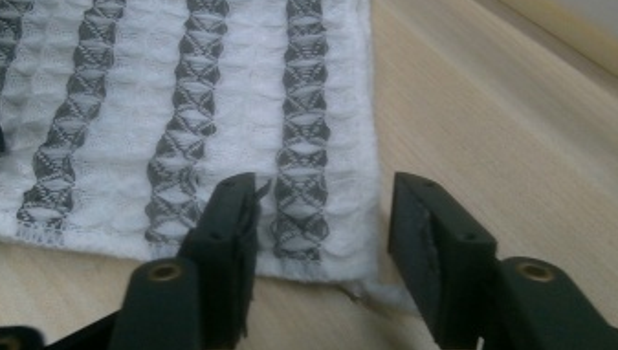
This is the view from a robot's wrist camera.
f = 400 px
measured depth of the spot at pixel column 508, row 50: 0.14 m.
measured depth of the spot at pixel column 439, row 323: 0.07 m.
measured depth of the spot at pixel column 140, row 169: 0.11 m.
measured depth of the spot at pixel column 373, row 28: 0.15 m.
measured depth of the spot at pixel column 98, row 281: 0.11 m.
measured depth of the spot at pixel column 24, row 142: 0.11 m.
